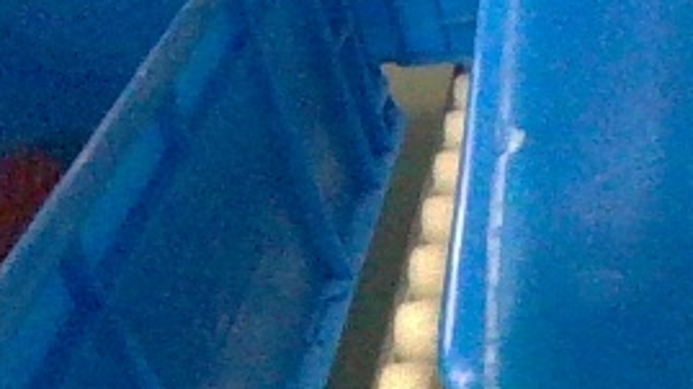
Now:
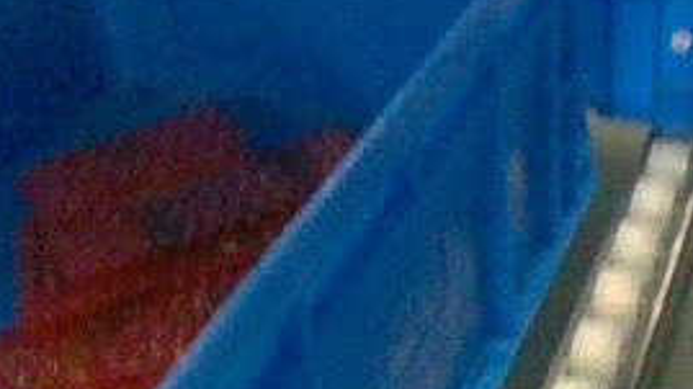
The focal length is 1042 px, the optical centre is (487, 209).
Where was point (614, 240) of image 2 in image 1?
[433, 173]
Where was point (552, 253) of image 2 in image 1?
[372, 196]
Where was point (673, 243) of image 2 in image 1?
hidden
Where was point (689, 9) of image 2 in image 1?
out of view
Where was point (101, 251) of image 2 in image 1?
out of view
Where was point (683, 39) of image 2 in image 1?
out of view
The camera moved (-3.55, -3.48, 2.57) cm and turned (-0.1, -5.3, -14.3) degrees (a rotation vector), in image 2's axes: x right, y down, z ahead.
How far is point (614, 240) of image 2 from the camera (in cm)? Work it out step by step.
Match in image 1: (433, 173)
Lens distortion: small
With the camera's turn undone = (433, 173) rotated by (0.1, 5.3, 14.3) degrees = (539, 171)
Parallax in x = 539 − 614 = -75 px
Pixels from centre = 539 − 487 = 52 px
Depth = (focal length × move right − pixels from centre × move ahead) / parallax = (1042 × (-3.55) − 52 × 2.57) / (-75) = (-3699.1 − 133.64) / (-75) = -3832.74 / (-75) = 51.1 cm
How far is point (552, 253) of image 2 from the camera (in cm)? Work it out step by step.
Match in image 1: (372, 196)
Lens distortion: small
With the camera's turn undone = (372, 196) rotated by (0.1, 5.3, 14.3) degrees = (475, 178)
Parallax in x = 475 − 552 = -77 px
Pixels from centre = 475 − 487 = -12 px
Depth = (focal length × move right − pixels from centre × move ahead) / parallax = (1042 × (-3.55) − (-12) × 2.57) / (-77) = (-3699.1 − (-30.84)) / (-77) = -3668.26 / (-77) = 47.6 cm
